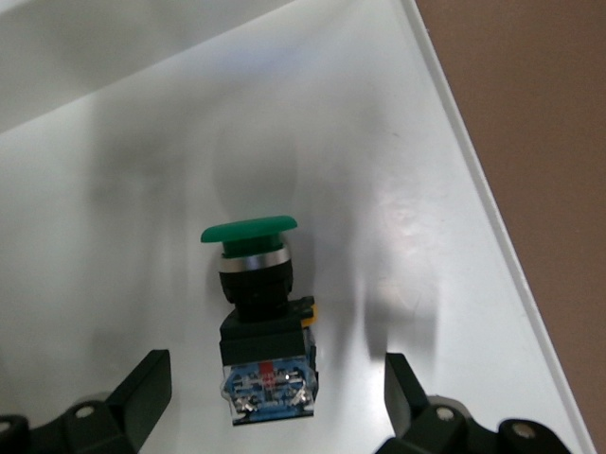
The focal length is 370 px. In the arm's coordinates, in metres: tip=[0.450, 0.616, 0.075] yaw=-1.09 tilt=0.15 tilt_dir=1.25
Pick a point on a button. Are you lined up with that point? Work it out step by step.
Button: pixel (258, 312)
Going straight down, the gripper lands at: (281, 361)
Error right in the picture ≈ -0.004 m
Error up in the picture ≈ 0.027 m
Picture right, in the arm's axes = (cos(yaw), sin(yaw)) = (cos(-1.09), sin(-1.09)) = (0.462, -0.887)
Picture up, in the arm's axes = (-sin(yaw), cos(yaw)) = (0.887, 0.462)
Move = error right · picture right + error up · picture up = -0.004 · (0.462, -0.887) + 0.027 · (0.887, 0.462) = (0.022, 0.016) m
New position = tip + move = (0.450, 0.616) + (0.022, 0.016) = (0.472, 0.632) m
Length of the move = √(0.022² + 0.016²) = 0.027 m
Lined up (within 0.02 m)? 0.027 ≥ 0.02, so no
